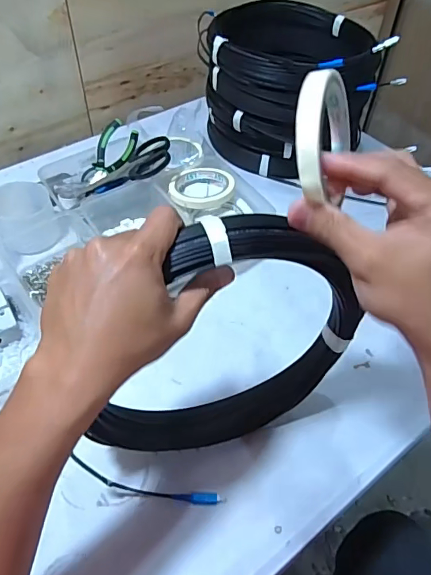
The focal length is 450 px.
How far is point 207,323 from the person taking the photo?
1.999ft

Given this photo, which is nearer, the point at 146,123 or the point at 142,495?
the point at 142,495

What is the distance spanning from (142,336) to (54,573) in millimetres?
287

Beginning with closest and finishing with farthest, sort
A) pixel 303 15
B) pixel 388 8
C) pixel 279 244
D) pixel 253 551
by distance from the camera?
pixel 279 244
pixel 253 551
pixel 303 15
pixel 388 8

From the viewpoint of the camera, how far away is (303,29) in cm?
79.6

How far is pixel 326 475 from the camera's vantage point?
48.5 cm

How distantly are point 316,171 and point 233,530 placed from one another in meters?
0.36

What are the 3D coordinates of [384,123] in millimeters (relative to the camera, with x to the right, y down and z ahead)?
(567, -551, 1523)

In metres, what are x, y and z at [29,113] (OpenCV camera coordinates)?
(-0.374, -0.348, 0.909)

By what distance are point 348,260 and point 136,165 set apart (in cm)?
48.8

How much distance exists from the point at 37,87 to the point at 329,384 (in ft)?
2.55

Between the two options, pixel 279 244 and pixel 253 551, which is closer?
pixel 279 244

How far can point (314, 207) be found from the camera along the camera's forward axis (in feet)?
0.92

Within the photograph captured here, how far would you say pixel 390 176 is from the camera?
0.26 metres

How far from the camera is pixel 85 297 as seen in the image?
0.29 m

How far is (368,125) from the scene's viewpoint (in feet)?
5.15

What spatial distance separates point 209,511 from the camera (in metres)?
0.46

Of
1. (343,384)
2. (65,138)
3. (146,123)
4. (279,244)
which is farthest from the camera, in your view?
(65,138)

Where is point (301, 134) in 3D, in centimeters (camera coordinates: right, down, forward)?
(5.0, -8.9, 26.4)

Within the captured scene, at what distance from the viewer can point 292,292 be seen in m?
0.65

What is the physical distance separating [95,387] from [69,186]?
526 millimetres

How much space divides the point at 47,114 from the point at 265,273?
59.7 centimetres

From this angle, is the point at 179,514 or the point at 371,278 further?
the point at 179,514
